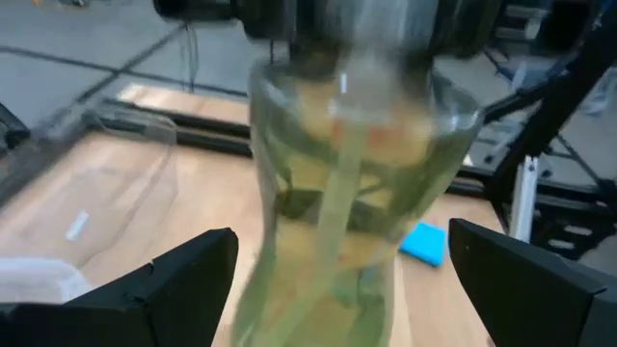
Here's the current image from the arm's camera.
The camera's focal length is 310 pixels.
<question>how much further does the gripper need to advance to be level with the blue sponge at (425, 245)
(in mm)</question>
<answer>approx. 287 mm</answer>
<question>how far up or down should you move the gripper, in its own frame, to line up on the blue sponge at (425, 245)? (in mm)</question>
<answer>down by 188 mm</answer>
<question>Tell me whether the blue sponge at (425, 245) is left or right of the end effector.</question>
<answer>right</answer>
